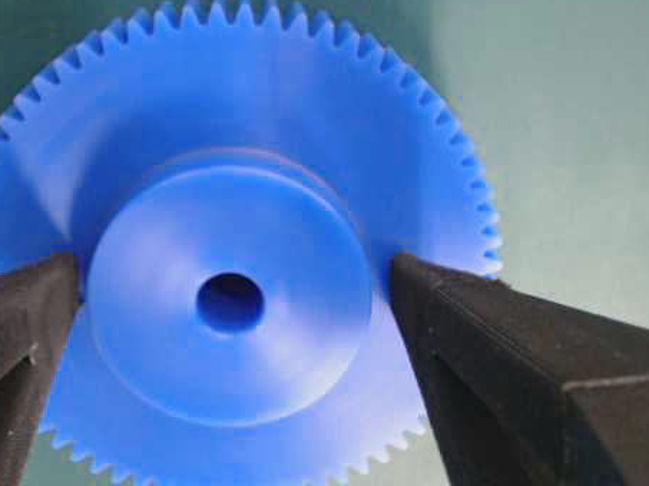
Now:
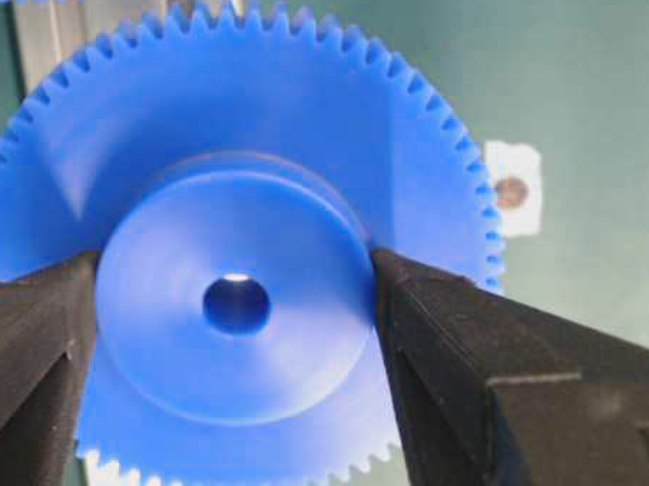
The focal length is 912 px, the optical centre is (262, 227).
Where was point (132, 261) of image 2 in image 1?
moved
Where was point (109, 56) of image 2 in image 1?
moved
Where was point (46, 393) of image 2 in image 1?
on the gripper
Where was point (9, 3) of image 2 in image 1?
out of view
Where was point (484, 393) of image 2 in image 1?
on the gripper
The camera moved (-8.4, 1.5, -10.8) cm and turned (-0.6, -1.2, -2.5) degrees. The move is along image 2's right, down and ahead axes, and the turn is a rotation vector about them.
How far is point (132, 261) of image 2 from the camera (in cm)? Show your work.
Match in image 1: it moved, so can't triangulate
Depth ~ 14.3 cm
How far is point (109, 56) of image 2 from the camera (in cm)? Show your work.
Match in image 1: it moved, so can't triangulate
Depth ~ 14.9 cm
